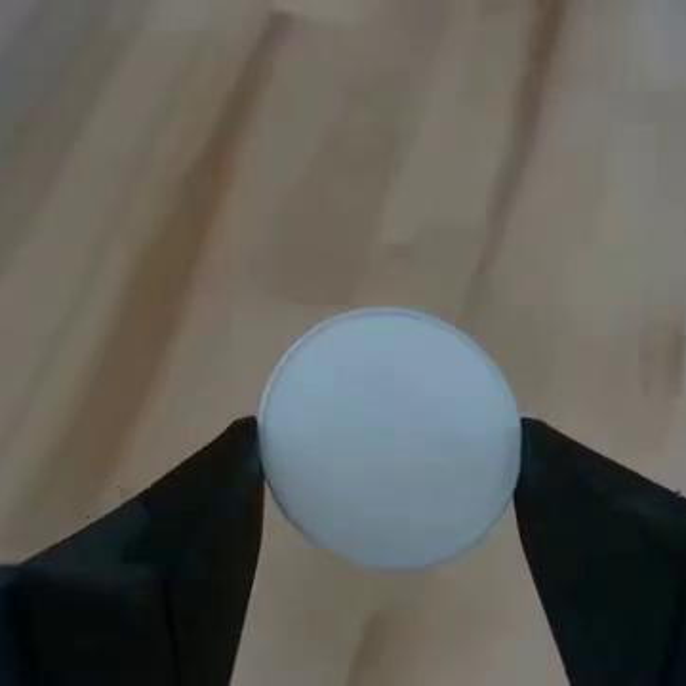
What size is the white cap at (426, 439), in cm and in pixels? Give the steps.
Real size ≈ 4.3 cm
Edge pixels: (260, 439), (519, 439)
Size in pixels = 519 - 260 = 259 px
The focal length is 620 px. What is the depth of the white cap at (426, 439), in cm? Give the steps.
Distance from the camera = focal length · real size / size in pixels = 620 · 4.3 / 259 = 10.3 cm
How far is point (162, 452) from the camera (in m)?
0.244
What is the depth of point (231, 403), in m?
0.251
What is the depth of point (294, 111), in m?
0.298
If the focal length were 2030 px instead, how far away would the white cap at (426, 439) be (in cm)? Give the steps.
Distance from the camera = focal length · real size / size in pixels = 2030 · 4.3 / 259 = 33.7 cm
